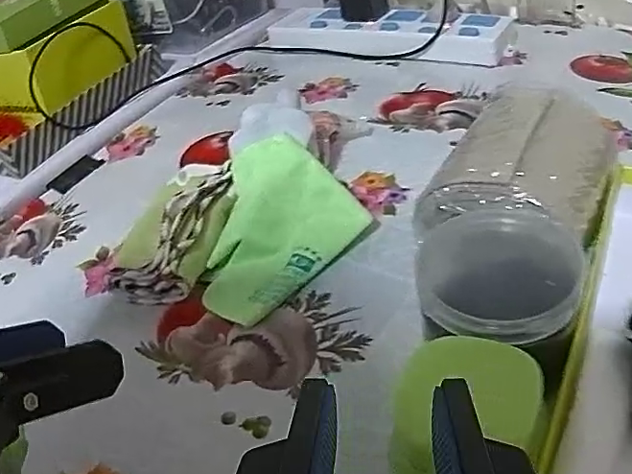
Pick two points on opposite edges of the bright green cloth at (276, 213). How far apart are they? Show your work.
Real span: about 8.8 cm
Edges: (216, 269), (326, 169)
Span in the image = sqrt((326 - 216)^2 + (269 - 169)^2) = 149 px
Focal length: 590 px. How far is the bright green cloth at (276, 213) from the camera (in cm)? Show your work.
Distance from the camera = focal length * real span / span in the image = 590 * 8.8 / 149 = 34.8 cm
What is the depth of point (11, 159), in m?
0.470
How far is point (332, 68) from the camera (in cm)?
55.6
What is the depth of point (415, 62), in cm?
54.6
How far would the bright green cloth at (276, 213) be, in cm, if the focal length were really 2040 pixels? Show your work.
Distance from the camera = focal length * real span / span in the image = 2040 * 8.8 / 149 = 120.5 cm
